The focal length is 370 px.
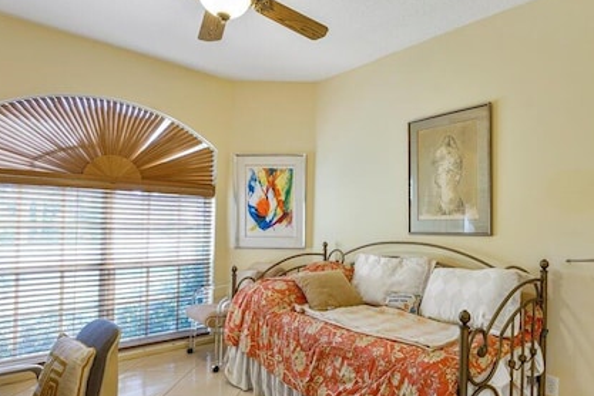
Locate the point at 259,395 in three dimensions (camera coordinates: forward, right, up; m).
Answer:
(2.74, -0.26, -1.47)

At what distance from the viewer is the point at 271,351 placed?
2.50 metres

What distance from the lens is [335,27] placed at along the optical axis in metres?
2.96

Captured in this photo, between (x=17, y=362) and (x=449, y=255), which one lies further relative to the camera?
(x=17, y=362)

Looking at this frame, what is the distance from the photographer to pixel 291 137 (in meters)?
4.12

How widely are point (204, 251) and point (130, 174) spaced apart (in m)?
1.01

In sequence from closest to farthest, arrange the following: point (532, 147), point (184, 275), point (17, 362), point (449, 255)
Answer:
1. point (532, 147)
2. point (449, 255)
3. point (17, 362)
4. point (184, 275)

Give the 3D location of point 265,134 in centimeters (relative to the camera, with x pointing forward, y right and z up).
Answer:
(416, -30, 66)

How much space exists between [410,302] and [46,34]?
3491 millimetres

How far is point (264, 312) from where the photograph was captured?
2657 mm

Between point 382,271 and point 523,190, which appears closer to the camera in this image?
point 523,190

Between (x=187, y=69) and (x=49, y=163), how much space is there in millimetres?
1464

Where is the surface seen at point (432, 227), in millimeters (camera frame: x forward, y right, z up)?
(2805, 1072, -233)

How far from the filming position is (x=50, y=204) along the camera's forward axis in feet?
11.3

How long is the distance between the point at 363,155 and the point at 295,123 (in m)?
0.97

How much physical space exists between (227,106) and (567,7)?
3122mm

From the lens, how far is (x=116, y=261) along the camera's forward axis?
143 inches

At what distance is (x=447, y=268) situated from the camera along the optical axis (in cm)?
249

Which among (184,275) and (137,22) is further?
(184,275)

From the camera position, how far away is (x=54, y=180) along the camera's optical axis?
3.40 meters

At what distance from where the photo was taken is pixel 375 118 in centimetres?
342

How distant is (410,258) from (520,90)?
140 cm

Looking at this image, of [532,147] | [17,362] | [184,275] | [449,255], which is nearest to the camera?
[532,147]
